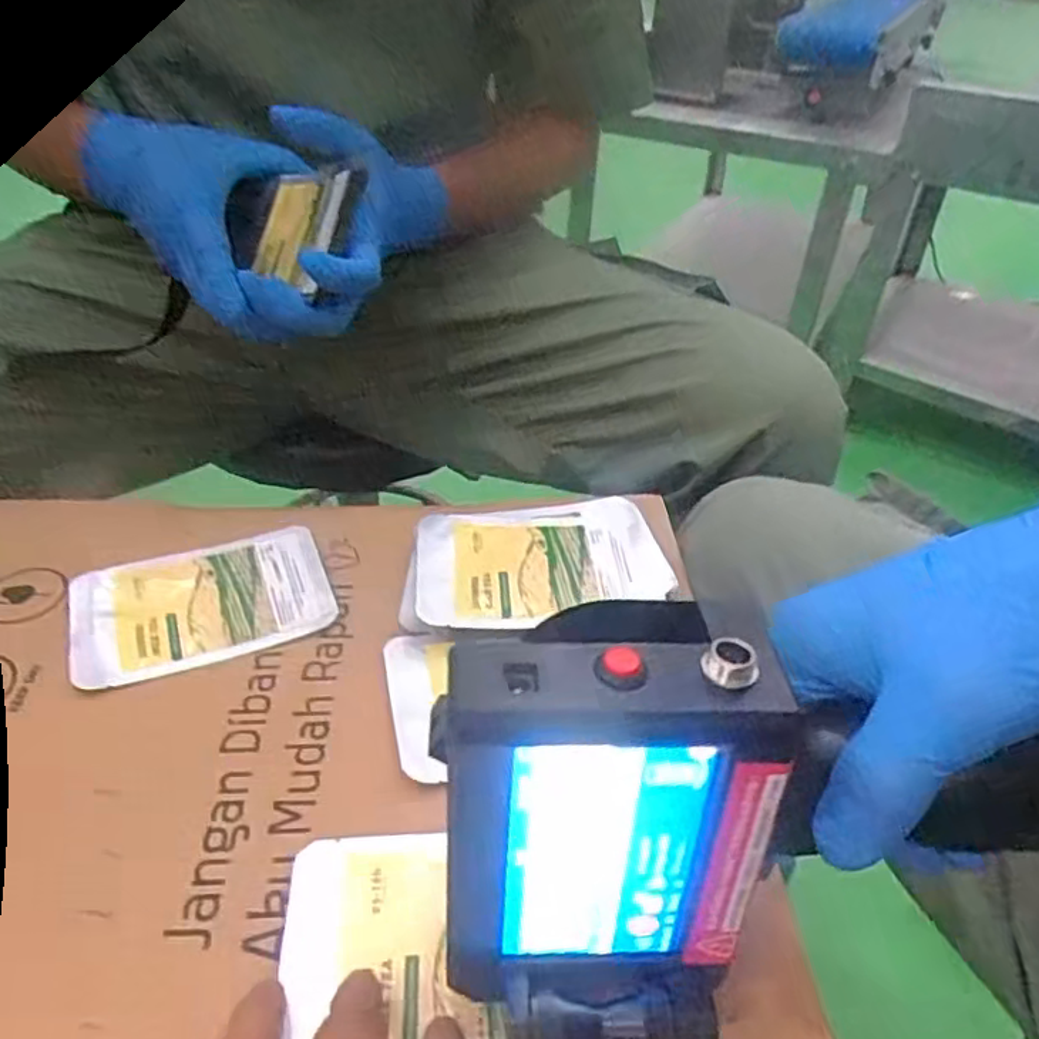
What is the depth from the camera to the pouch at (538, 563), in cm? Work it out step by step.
Opposite edges: (401, 603), (677, 578)
Real size parallel to the image plane ~ 15.3 cm
Apparent size = sqrt((677 - 401)**2 + (603 - 578)**2) = 277 px
Focal length ~ 810 px
Depth = focal length * real size / apparent size = 810 * 15.3 / 277 = 44.7 cm
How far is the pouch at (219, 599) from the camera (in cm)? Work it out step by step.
Opposite edges: (68, 637), (328, 579)
Real size parallel to the image plane ~ 14.4 cm
Apparent size = sqrt((328 - 68)**2 + (637 - 579)**2) = 266 px
Depth = focal length * real size / apparent size = 810 * 14.4 / 266 = 43.8 cm
